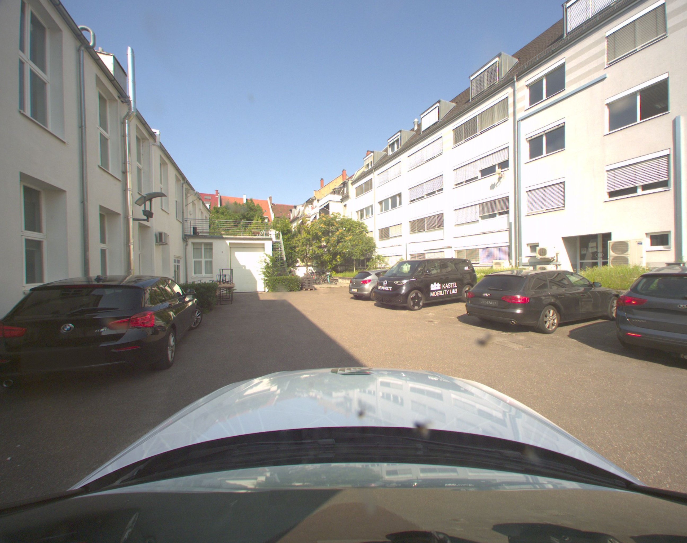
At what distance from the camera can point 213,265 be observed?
17.9 metres

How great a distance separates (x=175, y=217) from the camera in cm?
1556

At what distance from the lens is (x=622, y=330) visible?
13.7 feet

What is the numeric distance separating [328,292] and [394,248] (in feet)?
38.9

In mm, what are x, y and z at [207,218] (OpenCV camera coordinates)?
(-15224, -5507, 27790)

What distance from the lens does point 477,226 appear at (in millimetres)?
18166

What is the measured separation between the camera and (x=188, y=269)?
17.4 meters

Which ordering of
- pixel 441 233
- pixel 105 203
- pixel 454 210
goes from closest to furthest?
pixel 105 203 < pixel 454 210 < pixel 441 233

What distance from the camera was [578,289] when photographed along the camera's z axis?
635 centimetres

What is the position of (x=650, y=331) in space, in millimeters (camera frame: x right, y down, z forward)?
(4623, 925, 3937)

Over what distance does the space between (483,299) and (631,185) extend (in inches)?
443

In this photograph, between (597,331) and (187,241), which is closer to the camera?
(597,331)

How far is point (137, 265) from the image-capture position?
1029 centimetres

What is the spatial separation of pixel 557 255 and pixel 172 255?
843 inches

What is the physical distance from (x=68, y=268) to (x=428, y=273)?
10558 millimetres

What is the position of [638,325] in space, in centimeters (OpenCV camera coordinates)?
(455, 86, 403)

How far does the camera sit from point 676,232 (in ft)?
33.4

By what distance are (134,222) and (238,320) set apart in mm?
6628

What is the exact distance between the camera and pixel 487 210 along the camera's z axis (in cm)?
1768

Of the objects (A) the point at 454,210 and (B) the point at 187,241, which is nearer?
(B) the point at 187,241

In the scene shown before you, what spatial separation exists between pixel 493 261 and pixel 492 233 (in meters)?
1.94

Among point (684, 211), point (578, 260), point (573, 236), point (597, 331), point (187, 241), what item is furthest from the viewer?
point (187, 241)
